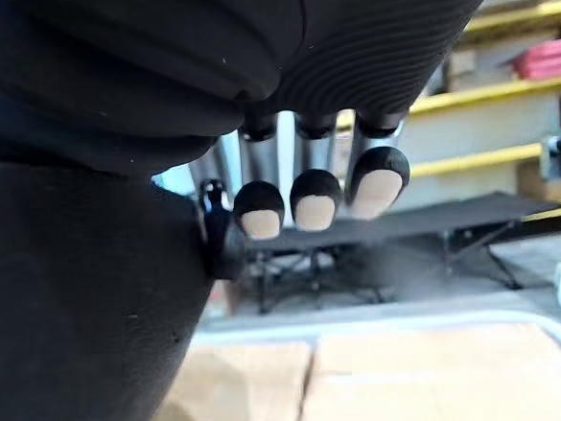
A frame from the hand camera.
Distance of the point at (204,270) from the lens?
The depth is 10.2 centimeters.
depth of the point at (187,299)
I'd estimate 9.0 centimeters.
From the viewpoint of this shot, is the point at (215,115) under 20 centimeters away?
yes
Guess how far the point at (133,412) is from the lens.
Roughly 7.6 centimeters.
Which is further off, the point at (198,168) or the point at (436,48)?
My answer is the point at (198,168).
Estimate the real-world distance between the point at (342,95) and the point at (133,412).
My estimate is 10.5 centimeters.
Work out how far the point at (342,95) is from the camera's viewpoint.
About 8.2 centimeters from the camera.
